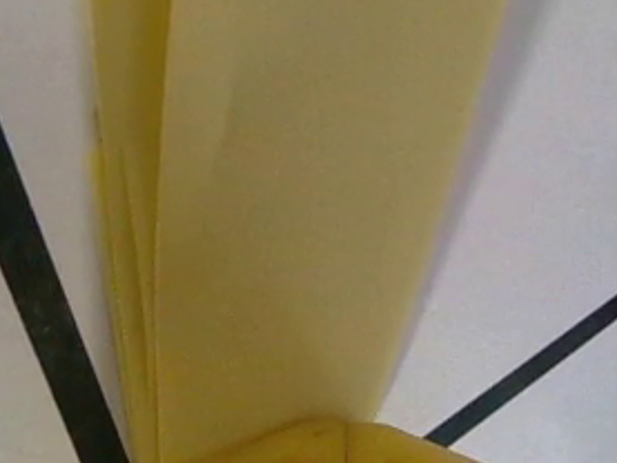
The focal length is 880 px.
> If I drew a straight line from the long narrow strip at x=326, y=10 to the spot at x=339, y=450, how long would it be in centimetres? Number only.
4.1
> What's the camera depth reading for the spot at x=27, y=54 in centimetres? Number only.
6.6
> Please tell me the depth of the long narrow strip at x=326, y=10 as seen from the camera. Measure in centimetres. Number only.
8.0
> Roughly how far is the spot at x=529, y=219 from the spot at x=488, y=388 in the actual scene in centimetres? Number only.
2.2
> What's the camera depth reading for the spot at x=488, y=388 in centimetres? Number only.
11.0
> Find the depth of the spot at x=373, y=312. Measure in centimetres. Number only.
9.5
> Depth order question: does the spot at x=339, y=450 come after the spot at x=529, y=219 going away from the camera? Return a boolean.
false
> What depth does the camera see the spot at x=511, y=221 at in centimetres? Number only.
10.4
